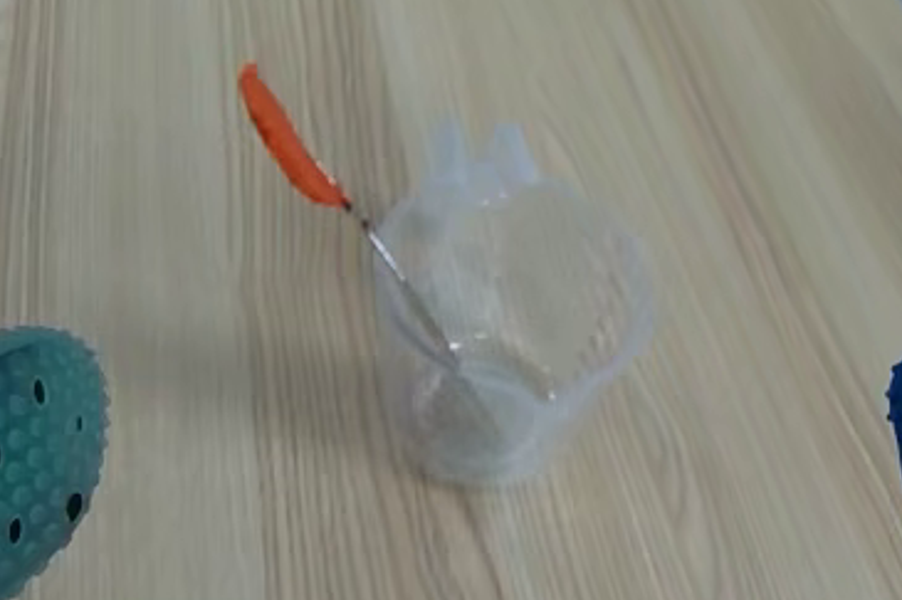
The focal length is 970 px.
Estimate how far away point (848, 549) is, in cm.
39.7
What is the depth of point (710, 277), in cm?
46.7
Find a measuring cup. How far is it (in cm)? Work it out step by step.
Position in the image: (532, 280)
Opposite edges: (392, 419), (579, 199)
Size in pixels = √((579 − 392)² + (419 − 199)²) = 289 px
Actual size ≈ 10.6 cm
Depth = focal length × actual size ÷ size in pixels = 970 × 10.6 ÷ 289 = 35.6 cm
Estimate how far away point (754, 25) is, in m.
0.617
